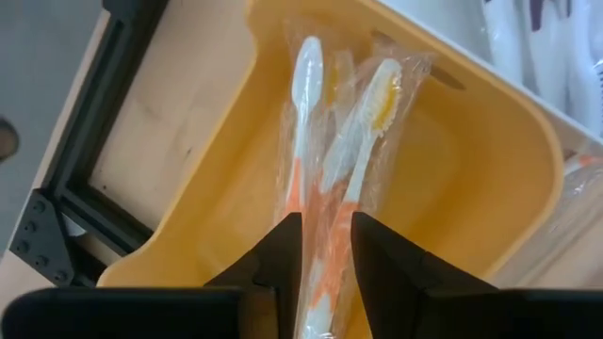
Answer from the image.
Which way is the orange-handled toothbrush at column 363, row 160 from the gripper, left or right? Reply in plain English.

To center on the orange-handled toothbrush at column 363, row 160, the arm must translate right.

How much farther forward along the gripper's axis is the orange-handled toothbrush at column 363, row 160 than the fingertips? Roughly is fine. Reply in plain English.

Moving straight along its axis, the tool tip reaches the level of the orange-handled toothbrush at column 363, row 160 after 0.03 m.

